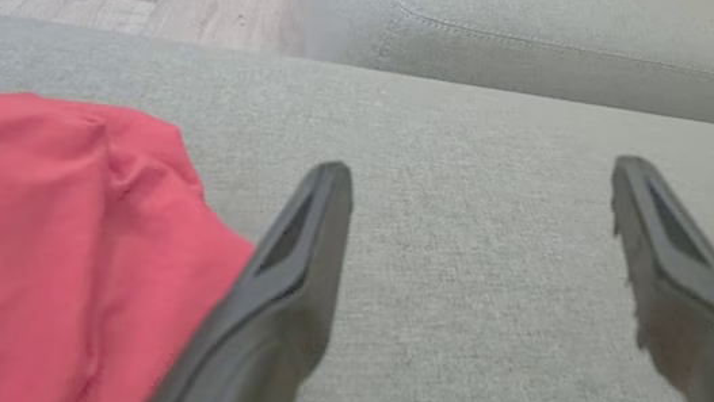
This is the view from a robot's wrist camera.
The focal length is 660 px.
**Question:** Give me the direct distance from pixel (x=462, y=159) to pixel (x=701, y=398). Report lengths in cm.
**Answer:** around 26.5 cm

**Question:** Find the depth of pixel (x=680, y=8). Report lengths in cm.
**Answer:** around 68.6 cm

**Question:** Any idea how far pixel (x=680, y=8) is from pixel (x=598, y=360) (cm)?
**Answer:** around 59.4 cm

